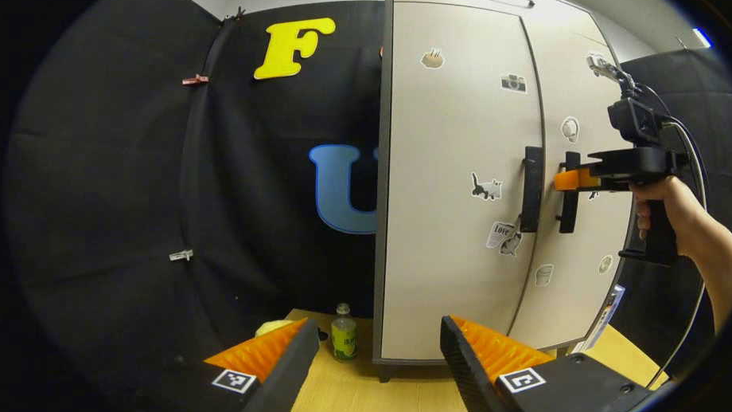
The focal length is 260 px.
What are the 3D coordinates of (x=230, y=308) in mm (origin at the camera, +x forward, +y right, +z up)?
(862, -559, -478)

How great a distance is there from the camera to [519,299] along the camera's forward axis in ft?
1.215

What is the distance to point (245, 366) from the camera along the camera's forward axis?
0.270 ft

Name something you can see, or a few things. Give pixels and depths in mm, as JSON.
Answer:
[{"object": "small green-labelled bottle", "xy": [344, 335], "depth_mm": 554}, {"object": "pale double-door shoe cabinet", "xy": [457, 174], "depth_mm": 355}]

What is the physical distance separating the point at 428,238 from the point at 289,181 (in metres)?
0.544

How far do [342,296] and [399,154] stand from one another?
0.660m

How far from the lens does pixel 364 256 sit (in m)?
0.796

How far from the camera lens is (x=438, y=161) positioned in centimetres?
35.6

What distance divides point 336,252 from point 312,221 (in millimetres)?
135

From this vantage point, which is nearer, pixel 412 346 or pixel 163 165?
pixel 412 346

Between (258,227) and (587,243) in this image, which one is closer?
(587,243)

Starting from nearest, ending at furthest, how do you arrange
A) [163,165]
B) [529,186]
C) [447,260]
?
[529,186] < [447,260] < [163,165]

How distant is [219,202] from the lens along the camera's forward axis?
2.555 ft

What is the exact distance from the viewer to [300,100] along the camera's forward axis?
2.391 feet

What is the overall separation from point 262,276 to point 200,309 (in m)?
0.345

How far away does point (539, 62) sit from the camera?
29.4 cm

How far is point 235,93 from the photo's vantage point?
28.29 inches

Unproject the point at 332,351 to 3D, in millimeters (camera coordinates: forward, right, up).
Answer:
(623, -102, -478)
